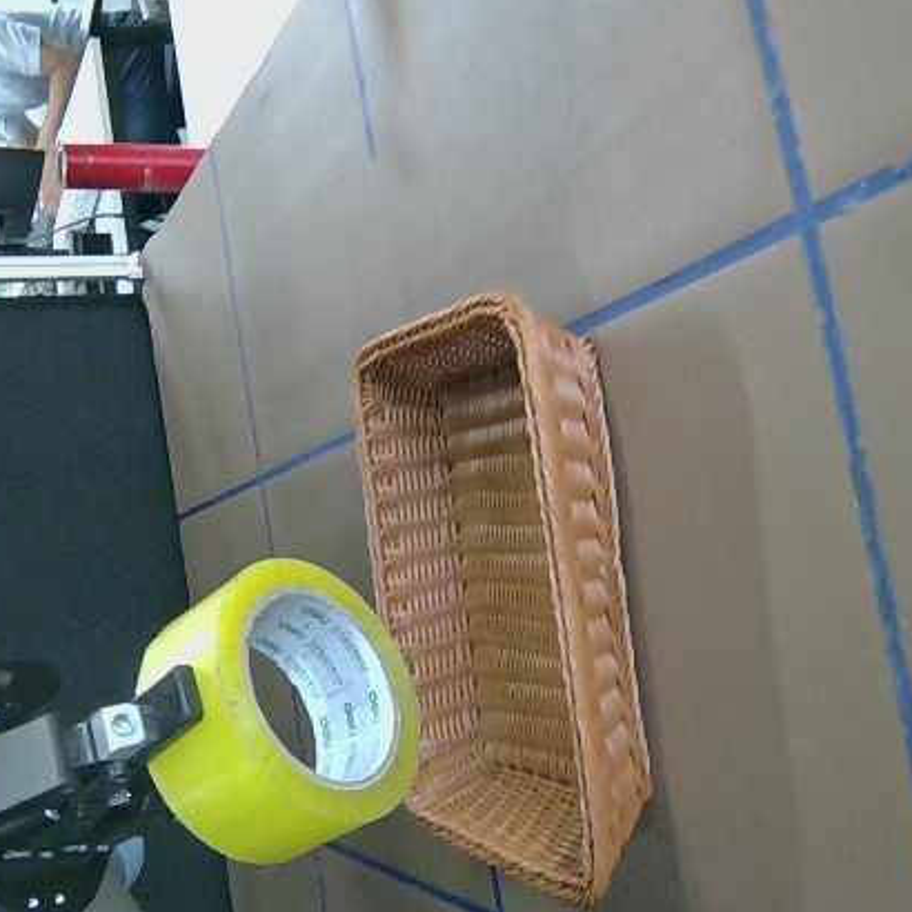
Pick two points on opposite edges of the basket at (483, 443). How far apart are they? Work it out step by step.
True size ≈ 34.8 cm
Opposite edges: (465, 302), (538, 889)
Size in pixels = √((538 - 465)² + (889 - 302)²) = 592 px
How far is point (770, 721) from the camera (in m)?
0.514
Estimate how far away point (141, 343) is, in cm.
156.4
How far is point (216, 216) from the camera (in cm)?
121.5
